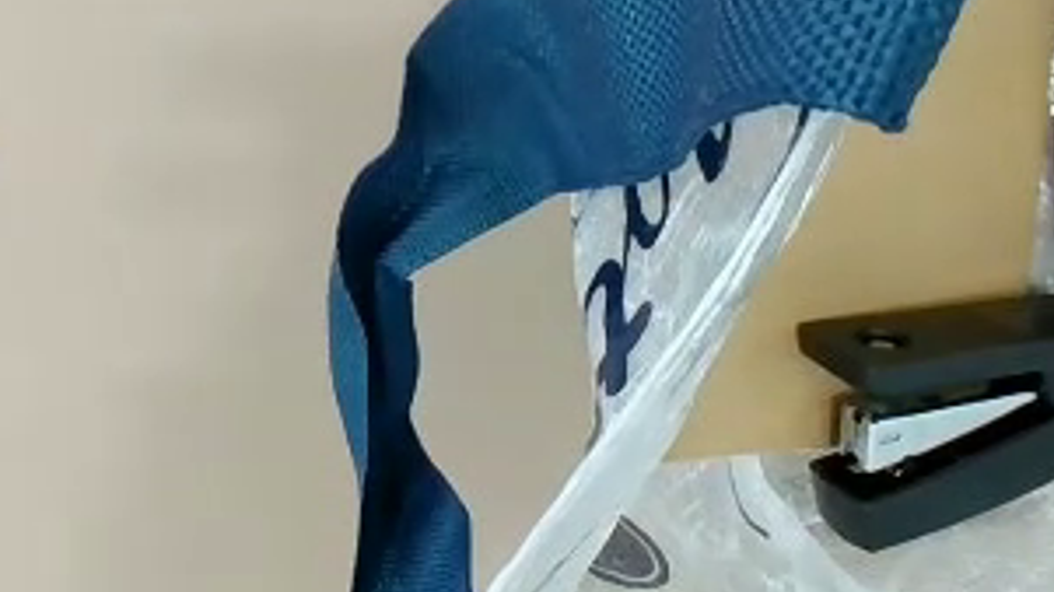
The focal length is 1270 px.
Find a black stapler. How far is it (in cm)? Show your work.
Location: (989, 397)
Edges: (991, 304), (1011, 499)
Size in pixels = √((1011 - 991)² + (499 - 304)²) = 196 px
Actual size ≈ 5.3 cm
Distance = focal length · actual size / size in pixels = 1270 · 5.3 / 196 = 34.3 cm
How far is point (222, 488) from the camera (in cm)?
38.0
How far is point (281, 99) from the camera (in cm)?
35.3
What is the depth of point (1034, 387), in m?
0.32
